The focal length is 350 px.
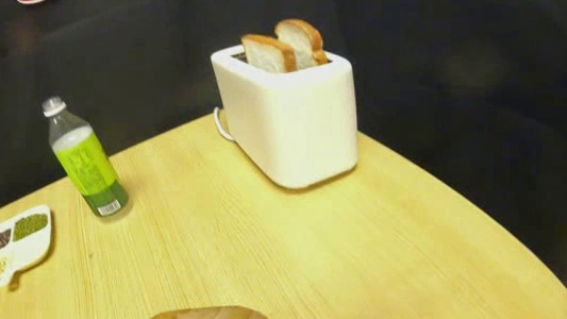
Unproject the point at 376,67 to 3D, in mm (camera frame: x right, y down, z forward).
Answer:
(232, -240, 761)

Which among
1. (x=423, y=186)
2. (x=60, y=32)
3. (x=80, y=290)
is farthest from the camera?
(x=60, y=32)

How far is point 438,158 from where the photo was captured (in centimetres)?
73.6

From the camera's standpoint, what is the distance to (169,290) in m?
0.306

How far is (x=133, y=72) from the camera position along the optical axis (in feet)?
1.954

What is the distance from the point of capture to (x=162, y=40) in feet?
1.969

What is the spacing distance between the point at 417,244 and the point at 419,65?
495 millimetres

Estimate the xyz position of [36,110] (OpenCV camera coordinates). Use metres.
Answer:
(-0.448, -0.125, 0.516)

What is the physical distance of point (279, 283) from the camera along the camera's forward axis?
303 mm

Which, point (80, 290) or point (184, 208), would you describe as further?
point (184, 208)

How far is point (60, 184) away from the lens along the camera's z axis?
0.552 metres

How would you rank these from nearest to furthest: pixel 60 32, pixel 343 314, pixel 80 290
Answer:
1. pixel 343 314
2. pixel 80 290
3. pixel 60 32

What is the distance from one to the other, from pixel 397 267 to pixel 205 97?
54.8cm

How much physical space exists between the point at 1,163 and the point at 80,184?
319 mm

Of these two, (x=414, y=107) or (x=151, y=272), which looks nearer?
(x=151, y=272)

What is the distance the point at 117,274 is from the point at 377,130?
0.711 metres

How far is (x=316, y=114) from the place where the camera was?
37.0 cm

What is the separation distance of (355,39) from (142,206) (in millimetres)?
635

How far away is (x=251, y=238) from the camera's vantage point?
1.190 feet

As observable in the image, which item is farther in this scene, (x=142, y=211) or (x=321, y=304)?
(x=142, y=211)

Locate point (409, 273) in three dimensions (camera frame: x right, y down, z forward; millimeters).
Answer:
(127, 110, 293)

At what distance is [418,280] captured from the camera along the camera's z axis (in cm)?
28.4

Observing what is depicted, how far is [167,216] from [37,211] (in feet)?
0.831
